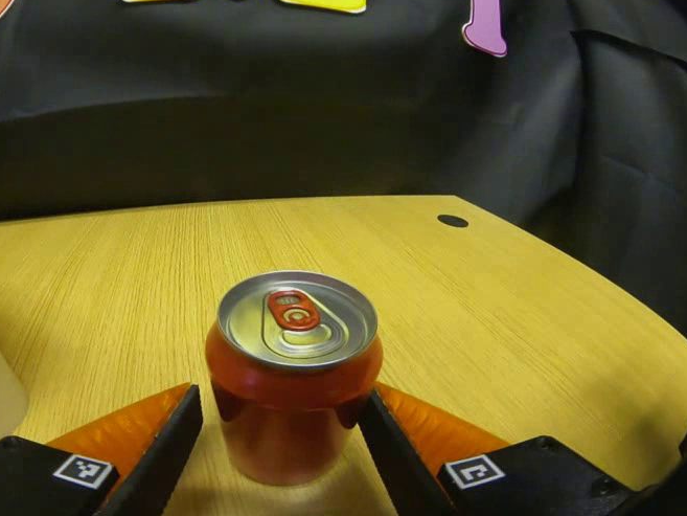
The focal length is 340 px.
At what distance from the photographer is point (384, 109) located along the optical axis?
19.01 inches

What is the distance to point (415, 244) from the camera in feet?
1.348

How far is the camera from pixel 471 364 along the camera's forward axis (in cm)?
22.7

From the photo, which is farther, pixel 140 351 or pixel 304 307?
pixel 140 351

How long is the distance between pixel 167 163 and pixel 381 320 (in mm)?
373

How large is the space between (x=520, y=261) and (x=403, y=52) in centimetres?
39.7

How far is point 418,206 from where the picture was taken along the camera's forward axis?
21.83 inches

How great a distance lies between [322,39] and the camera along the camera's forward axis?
0.381 meters

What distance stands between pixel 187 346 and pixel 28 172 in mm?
398

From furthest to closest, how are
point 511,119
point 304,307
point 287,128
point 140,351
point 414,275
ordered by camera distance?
point 511,119 → point 287,128 → point 414,275 → point 140,351 → point 304,307

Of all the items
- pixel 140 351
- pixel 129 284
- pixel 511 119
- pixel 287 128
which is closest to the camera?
pixel 140 351

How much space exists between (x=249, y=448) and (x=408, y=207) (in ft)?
1.591

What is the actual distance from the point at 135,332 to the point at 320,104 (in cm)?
41.5

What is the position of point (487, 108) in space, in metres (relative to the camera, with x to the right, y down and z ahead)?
(0.304, -0.335, 0.571)

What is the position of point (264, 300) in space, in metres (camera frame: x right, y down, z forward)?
(-0.027, 0.017, 0.110)

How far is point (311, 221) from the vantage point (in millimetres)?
449

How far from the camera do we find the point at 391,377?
0.209 m

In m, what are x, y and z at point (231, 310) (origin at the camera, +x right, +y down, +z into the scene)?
(-0.036, 0.019, 0.103)

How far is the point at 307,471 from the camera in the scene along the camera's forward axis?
0.118 m

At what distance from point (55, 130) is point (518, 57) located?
0.855m

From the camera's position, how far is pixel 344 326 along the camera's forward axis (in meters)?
0.106

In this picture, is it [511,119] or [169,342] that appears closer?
[169,342]

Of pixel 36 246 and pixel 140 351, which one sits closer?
pixel 140 351
